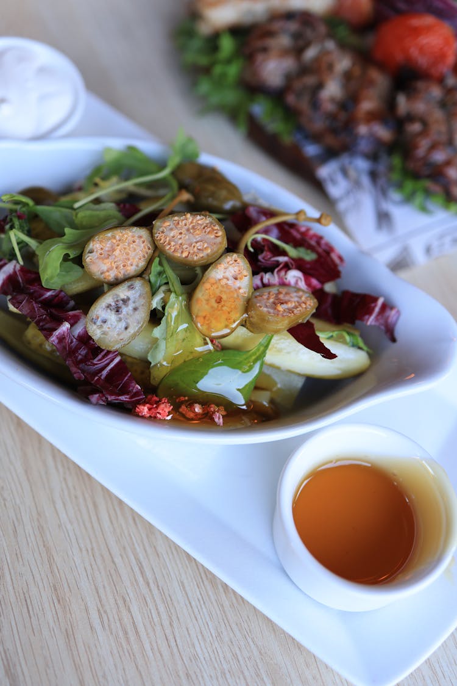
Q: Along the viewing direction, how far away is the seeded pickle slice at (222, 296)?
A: 0.345 m.
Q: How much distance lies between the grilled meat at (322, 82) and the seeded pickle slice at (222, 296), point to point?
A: 0.220 m.
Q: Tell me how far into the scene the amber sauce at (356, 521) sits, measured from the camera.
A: 0.349 m.
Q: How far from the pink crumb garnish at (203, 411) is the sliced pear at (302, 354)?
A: 0.047 m.
